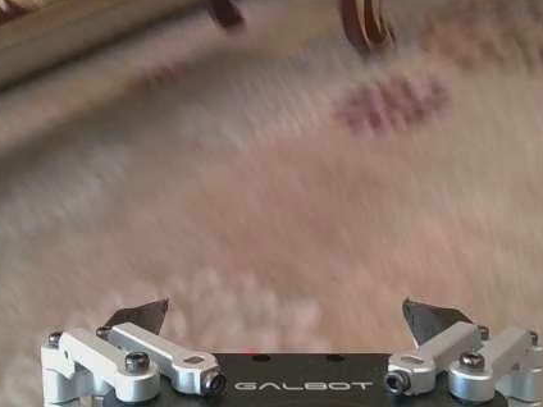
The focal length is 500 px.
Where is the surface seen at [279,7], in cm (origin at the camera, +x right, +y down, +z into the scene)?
(2.5, -59.3, 149.9)

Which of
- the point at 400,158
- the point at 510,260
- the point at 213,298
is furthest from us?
the point at 400,158

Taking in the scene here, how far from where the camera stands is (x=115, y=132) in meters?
1.065

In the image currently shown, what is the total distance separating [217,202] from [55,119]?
728 mm

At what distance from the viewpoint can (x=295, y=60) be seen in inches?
43.42

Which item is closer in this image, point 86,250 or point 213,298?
point 213,298

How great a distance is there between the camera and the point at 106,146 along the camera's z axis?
3.345ft

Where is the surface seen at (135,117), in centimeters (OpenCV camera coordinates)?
(-30.2, -19.2, 110.3)

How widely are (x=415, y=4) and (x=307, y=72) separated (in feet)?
1.186

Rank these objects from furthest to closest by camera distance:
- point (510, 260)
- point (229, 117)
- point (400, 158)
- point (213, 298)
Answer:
point (229, 117)
point (400, 158)
point (213, 298)
point (510, 260)

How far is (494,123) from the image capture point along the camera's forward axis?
69.4 centimetres

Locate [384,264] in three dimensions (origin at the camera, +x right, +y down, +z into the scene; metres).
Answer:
(0.122, 0.066, 0.545)

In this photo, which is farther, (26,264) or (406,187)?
(26,264)

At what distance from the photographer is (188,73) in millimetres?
1237

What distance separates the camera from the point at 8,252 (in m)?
0.786

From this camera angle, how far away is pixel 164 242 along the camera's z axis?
690 millimetres

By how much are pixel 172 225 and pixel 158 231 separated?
0.84 inches

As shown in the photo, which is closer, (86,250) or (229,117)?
(86,250)

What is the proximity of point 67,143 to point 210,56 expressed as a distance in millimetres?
436

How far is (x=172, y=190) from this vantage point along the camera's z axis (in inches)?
31.46

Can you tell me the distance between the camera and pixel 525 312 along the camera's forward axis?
449 millimetres

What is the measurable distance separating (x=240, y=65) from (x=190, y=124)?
0.268 m

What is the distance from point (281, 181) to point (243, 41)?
0.723 metres
